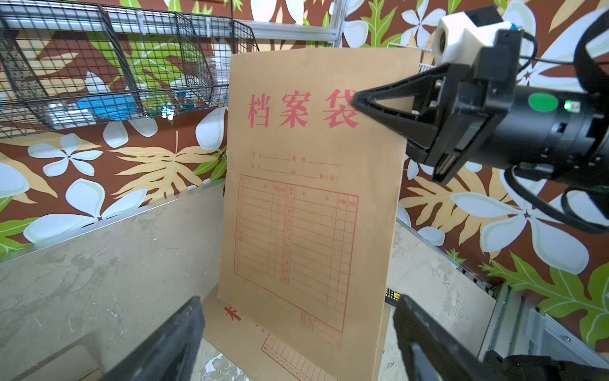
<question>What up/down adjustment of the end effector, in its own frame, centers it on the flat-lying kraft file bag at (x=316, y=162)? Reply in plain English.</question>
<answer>Around 0.8 centimeters up, I think.</answer>
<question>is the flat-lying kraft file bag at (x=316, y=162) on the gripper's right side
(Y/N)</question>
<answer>Y</answer>
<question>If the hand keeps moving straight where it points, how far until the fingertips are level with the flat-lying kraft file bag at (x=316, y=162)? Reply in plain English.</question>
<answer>Something like 15.0 centimeters.</answer>
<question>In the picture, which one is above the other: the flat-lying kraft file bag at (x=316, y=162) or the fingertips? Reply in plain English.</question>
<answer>The flat-lying kraft file bag at (x=316, y=162) appears above the fingertips in the picture.</answer>
